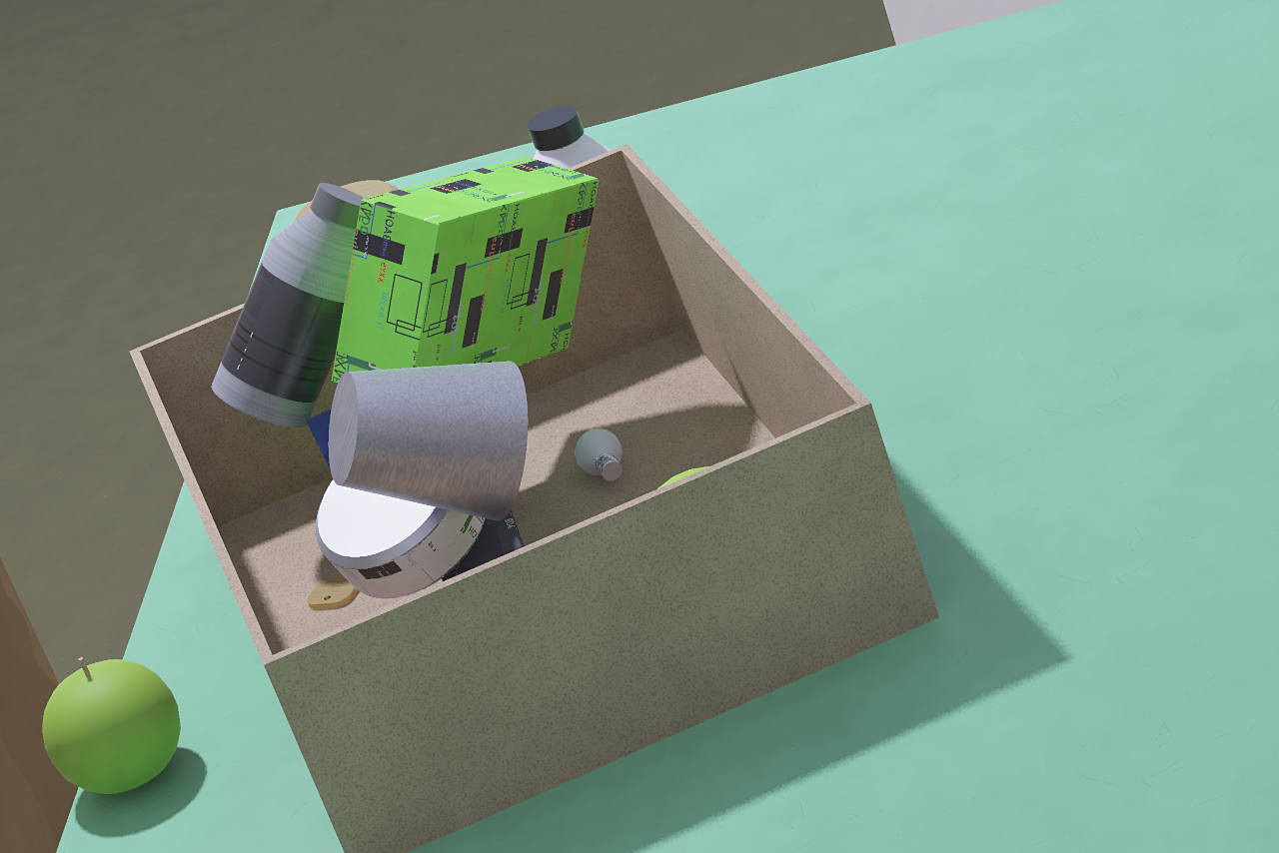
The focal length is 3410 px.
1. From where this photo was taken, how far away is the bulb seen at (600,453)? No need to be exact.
roughly 1.8 m
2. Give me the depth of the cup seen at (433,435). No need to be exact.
roughly 1.6 m
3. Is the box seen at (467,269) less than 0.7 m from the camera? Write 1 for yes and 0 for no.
0
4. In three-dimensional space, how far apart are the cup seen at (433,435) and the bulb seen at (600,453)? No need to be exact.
roughly 0.2 m
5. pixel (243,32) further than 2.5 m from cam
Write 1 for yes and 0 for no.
1
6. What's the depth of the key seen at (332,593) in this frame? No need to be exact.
roughly 1.8 m
